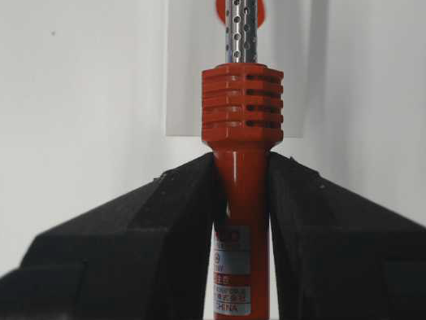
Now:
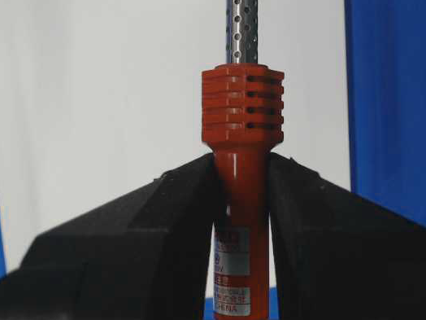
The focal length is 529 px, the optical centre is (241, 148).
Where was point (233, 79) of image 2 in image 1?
moved
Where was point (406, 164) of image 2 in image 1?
out of view
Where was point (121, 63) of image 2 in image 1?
hidden
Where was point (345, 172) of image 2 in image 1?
out of view
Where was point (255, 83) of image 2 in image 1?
moved
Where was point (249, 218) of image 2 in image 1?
moved
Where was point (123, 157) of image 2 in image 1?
out of view
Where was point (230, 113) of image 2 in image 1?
moved
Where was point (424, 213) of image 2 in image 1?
out of view
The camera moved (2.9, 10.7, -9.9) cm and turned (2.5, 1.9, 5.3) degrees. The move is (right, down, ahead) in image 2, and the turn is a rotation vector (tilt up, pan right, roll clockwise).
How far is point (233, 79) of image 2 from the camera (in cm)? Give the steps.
In image 1: it moved, so can't triangulate
Depth ≈ 14.8 cm
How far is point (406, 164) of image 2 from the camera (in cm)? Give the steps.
In image 1: out of view, so can't triangulate
Depth ≈ 37.1 cm
